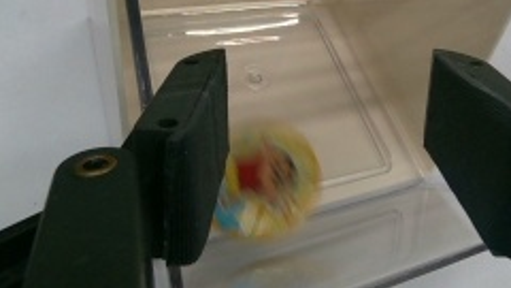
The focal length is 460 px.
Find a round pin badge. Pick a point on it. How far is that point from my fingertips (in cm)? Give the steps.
Where the fingertips would meet: pixel (339, 91), depth: about 11.2 cm
Round pin badge: pixel (271, 182), depth: about 18.6 cm
Ahead = object depth - fingertip depth = 18.6 - 11.2 = 7.4 cm
Right of the fingertips: about -2.1 cm
Down from the fingertips: about 3.8 cm
Total distance = sqrt(ahead^2 + right^2 + down^2) = sqrt(7.4^2 + (-2.1)^2 + 3.8^2) = 8.6 cm
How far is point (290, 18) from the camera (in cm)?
25.9
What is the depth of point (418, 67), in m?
0.21
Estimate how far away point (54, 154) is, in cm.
18.4
